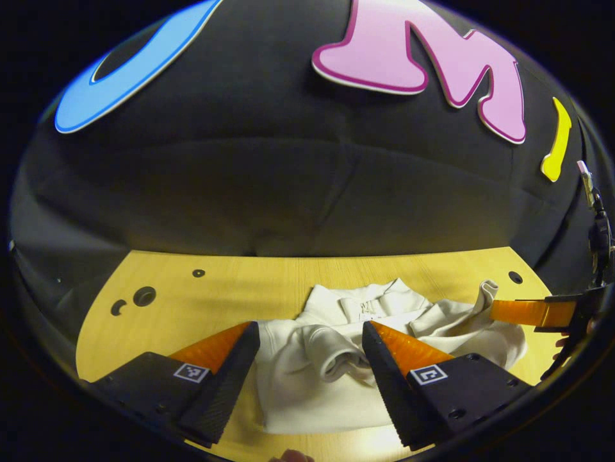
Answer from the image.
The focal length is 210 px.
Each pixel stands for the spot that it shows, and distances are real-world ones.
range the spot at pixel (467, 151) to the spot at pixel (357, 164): 16 centimetres
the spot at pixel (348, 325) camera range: 24 centimetres
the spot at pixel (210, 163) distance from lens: 20 centimetres
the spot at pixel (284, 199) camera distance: 25 centimetres
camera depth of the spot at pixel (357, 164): 21 centimetres
